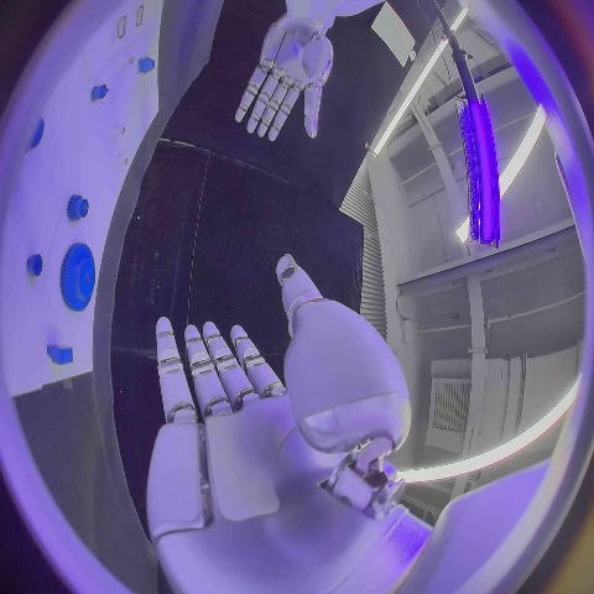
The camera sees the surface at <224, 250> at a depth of 0.775 metres.
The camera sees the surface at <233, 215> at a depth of 0.798 metres.
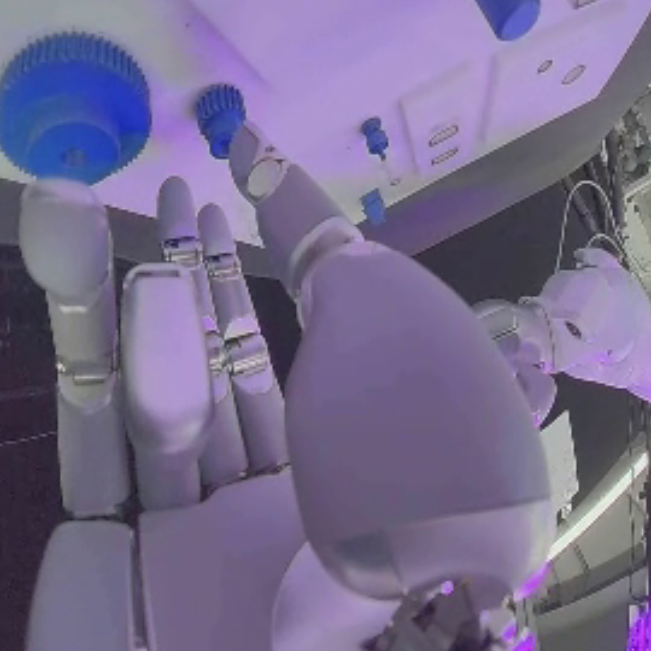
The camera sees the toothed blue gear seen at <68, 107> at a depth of 0.075 metres.
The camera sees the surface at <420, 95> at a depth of 0.169 metres.
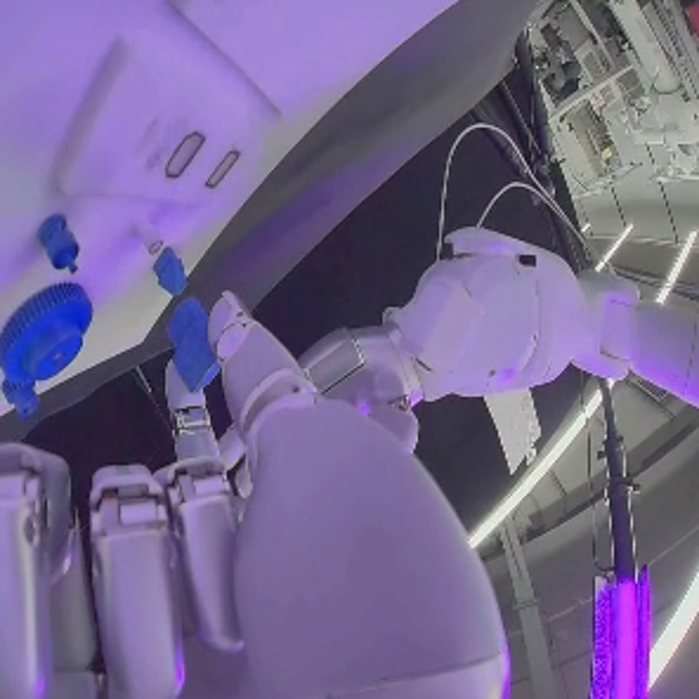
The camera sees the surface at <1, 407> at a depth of 0.127 metres.
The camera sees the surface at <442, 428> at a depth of 1.118 metres.
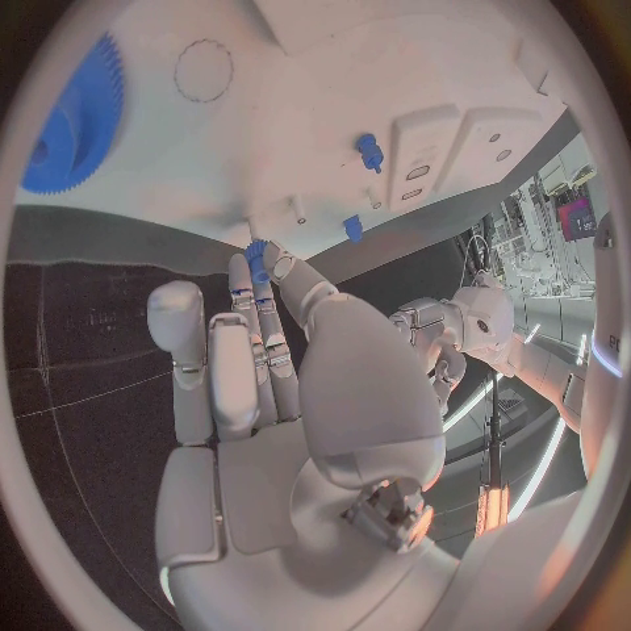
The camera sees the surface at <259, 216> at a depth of 0.142 metres.
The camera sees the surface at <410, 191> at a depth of 0.154 metres.
